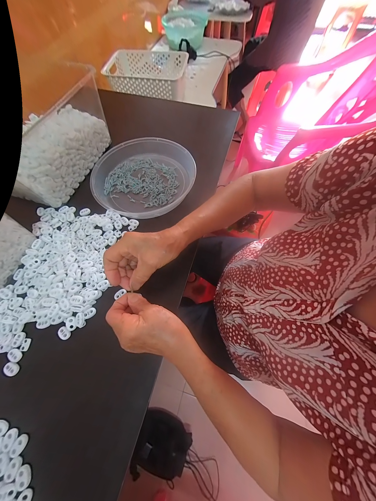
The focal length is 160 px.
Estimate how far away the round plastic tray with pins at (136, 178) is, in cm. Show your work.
Endpoints: (89, 178), (195, 178)
Real size ≈ 25.4 cm
Apparent size = 195 - 89 = 106 px
Depth = focal length * real size / apparent size = 160 * 25.4 / 106 = 38.3 cm
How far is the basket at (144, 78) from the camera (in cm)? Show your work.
Endpoints: (100, 71), (184, 82)
Real size ≈ 34.7 cm
Apparent size = sqrt((184 - 100)^2 + (82 - 71)^2) = 85 px
Depth = focal length * real size / apparent size = 160 * 34.7 / 85 = 65.3 cm
